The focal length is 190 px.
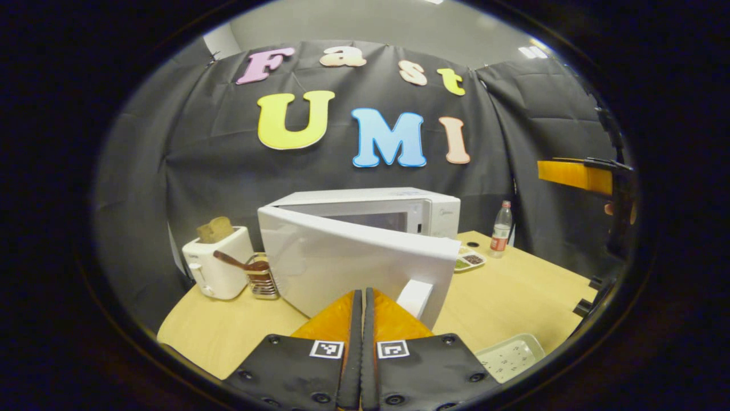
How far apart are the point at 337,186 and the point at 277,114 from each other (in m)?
0.470

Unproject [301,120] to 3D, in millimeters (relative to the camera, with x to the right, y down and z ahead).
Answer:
(-273, -438, 677)

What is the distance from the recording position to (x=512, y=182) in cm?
92.5

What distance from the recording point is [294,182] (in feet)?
2.331

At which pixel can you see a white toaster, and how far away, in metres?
(217,269), 0.316 metres

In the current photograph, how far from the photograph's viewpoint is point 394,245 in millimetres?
151

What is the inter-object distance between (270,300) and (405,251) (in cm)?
43.8

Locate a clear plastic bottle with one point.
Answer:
(500, 228)

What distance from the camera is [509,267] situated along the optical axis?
465 millimetres

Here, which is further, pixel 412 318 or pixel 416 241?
pixel 416 241

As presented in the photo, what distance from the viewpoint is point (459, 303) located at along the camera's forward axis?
1.170 ft

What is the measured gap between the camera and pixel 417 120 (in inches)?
32.44

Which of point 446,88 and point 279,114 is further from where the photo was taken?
point 446,88

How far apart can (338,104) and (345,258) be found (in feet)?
2.667

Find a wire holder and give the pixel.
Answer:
(263, 282)

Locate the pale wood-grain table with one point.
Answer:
[513, 297]

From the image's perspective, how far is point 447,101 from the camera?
867 mm

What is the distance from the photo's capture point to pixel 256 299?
0.374 m

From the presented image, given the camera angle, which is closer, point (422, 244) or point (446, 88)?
point (422, 244)

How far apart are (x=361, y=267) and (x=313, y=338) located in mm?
106

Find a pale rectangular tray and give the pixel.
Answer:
(510, 357)

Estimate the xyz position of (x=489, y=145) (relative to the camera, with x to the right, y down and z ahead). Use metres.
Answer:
(0.823, -0.474, 0.929)
